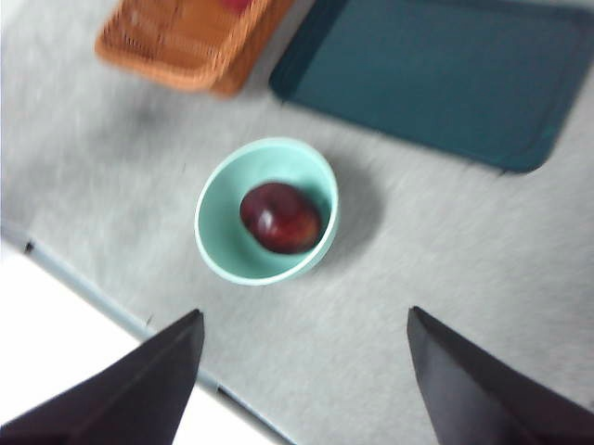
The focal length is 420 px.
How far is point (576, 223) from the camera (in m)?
0.295
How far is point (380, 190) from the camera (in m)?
0.355
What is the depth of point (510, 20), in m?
0.362
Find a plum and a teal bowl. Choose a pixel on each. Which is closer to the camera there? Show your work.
Plum: pixel (277, 213), depth ≈ 31.6 cm
Teal bowl: pixel (281, 159), depth ≈ 35.2 cm
Compare the depths: 31.6 < 35.2
Answer: plum
